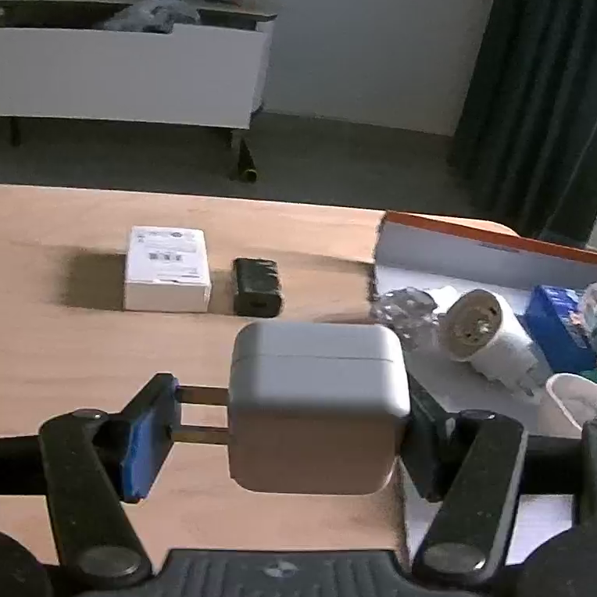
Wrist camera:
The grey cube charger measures 3.8 cm across.
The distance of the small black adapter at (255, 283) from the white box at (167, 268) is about 6.1 cm.
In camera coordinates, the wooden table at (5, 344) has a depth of 33.6 cm.
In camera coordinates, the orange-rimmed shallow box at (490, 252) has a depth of 48.4 cm.
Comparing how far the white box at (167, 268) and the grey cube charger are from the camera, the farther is the white box.
